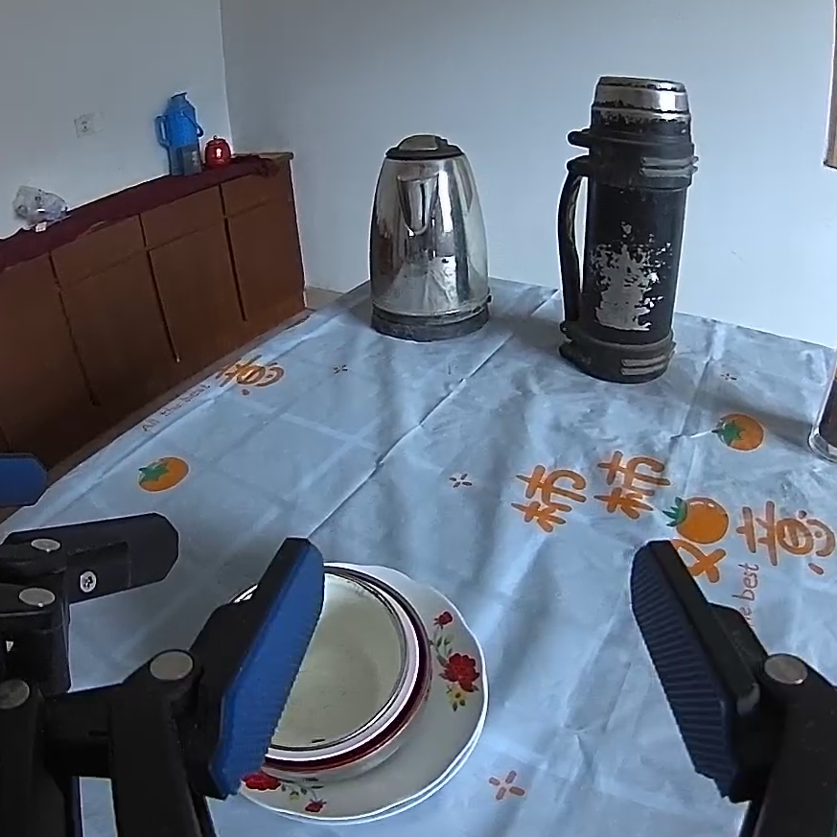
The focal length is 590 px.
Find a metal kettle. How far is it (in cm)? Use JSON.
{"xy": [428, 221], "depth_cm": 68.8}
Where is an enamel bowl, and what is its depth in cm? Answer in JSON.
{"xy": [363, 676], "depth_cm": 31.1}
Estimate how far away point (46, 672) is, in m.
0.08
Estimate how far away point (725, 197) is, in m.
1.68
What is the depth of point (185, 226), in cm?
206.1
